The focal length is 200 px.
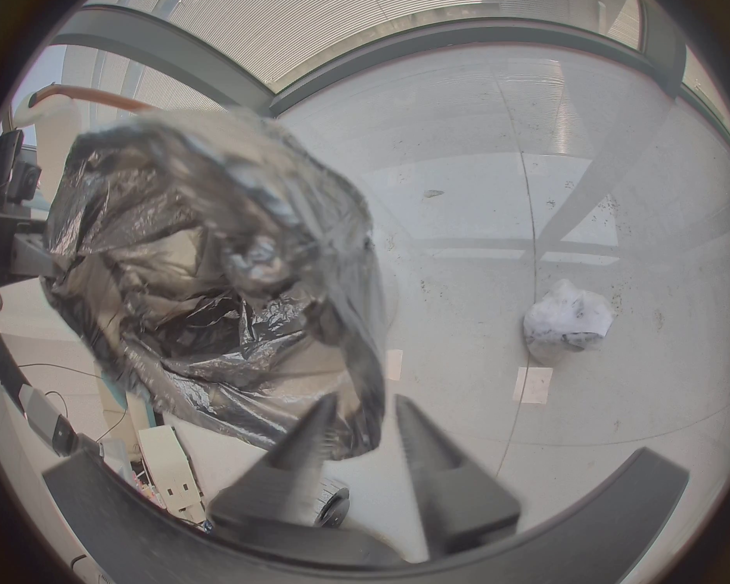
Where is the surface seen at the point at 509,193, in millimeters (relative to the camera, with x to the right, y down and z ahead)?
(232, -159, 259)

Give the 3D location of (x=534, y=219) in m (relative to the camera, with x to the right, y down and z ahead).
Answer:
(0.259, -0.112, 0.239)

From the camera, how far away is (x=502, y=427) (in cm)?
23.0

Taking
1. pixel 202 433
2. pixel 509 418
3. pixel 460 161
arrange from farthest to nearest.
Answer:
1. pixel 202 433
2. pixel 460 161
3. pixel 509 418

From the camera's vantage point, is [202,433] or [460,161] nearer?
[460,161]

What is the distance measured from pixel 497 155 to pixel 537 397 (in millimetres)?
397

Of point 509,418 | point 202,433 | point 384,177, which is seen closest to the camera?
point 509,418

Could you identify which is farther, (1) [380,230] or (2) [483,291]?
(1) [380,230]

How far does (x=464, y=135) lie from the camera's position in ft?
0.980

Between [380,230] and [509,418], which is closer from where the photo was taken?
[509,418]

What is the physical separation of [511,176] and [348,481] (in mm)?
676

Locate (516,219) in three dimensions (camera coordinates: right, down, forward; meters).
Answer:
(0.234, -0.113, 0.254)

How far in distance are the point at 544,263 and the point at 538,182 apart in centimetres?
13.6

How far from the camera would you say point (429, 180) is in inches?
12.91

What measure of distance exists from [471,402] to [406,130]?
1.741 feet

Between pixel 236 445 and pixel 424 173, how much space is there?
101.9cm

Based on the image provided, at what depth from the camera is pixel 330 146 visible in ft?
1.512

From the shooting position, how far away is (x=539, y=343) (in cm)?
19.8

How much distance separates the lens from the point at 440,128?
322mm

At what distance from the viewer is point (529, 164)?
9.51 inches

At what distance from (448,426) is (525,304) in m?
0.223

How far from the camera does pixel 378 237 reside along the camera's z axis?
14.55 inches

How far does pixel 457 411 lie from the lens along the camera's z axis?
26.9cm
